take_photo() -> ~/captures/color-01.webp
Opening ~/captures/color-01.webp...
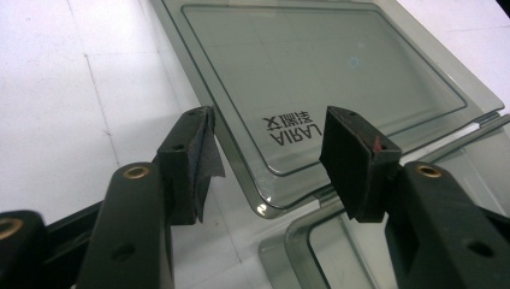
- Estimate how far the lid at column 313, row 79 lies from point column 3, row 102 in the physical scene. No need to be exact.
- approximately 143 millimetres
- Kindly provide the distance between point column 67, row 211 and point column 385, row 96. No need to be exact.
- approximately 185 millimetres
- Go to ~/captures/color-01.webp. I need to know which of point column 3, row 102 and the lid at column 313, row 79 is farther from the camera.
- the lid at column 313, row 79
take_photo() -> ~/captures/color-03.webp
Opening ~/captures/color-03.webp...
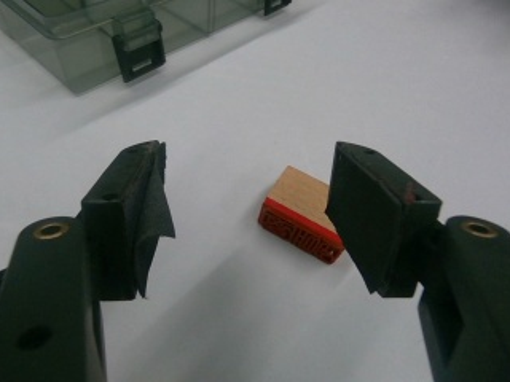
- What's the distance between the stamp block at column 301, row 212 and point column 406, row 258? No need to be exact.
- approximately 55 millimetres
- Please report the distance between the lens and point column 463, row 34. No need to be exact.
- approximately 275 millimetres
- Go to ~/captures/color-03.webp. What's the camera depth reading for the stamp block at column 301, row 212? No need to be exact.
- approximately 134 millimetres
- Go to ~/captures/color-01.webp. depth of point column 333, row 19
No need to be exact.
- approximately 195 millimetres
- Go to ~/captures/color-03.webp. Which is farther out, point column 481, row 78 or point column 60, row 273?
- point column 481, row 78
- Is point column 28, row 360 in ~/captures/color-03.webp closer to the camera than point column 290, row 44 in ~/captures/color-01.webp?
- yes
